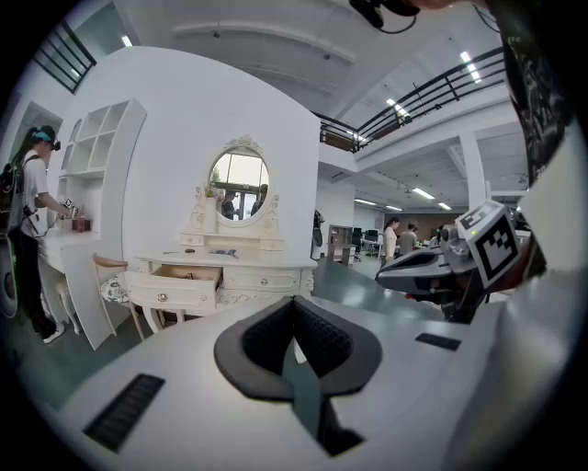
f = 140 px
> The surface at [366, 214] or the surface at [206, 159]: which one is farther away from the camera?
The surface at [366, 214].
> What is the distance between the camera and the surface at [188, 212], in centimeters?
87.7 cm from the camera.
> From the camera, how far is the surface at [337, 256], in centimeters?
It's roughly 467.0 cm from the lens.
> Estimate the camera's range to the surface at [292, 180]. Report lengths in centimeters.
109.6 cm or so.
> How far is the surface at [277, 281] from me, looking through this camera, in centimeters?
About 68.3 cm from the camera.
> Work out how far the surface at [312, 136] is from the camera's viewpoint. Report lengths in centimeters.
The camera is 113.7 cm from the surface at [312, 136].
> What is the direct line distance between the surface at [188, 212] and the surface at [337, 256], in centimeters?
Estimated: 456.2 cm.
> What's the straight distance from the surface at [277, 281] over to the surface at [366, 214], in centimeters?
I get 546.4 cm.
